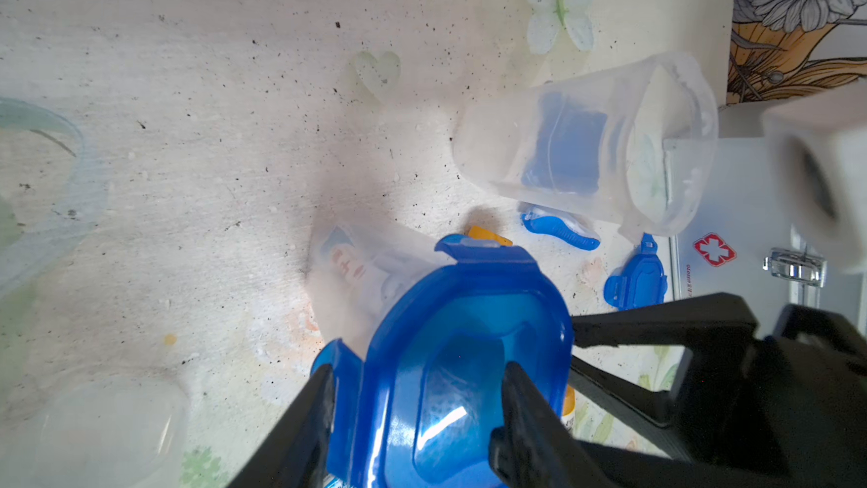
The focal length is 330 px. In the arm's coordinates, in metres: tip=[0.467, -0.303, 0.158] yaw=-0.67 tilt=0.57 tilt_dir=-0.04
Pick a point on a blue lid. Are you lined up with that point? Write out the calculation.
Blue lid: pixel (418, 408)
Spot straight below the gripper: (423, 384)
Gap right in the picture ≈ -0.001 m
Gap up in the picture ≈ -0.006 m
Picture right, in the arm's axes = (cos(yaw), sin(yaw)) = (cos(-0.67), sin(-0.67)) = (0.784, -0.621)
Picture up, in the arm's axes = (-sin(yaw), cos(yaw)) = (0.621, 0.784)
Move = gap right × picture right + gap up × picture up = -0.001 × (0.784, -0.621) + (-0.006) × (0.621, 0.784) = (-0.005, -0.004) m
Goal = tip + move = (0.467, -0.303) + (-0.005, -0.004) = (0.462, -0.307) m
Distance to move = √((-0.005)² + (-0.004)²) = 0.006 m
Lined up (within 0.02 m)? 0.006 < 0.02, so yes
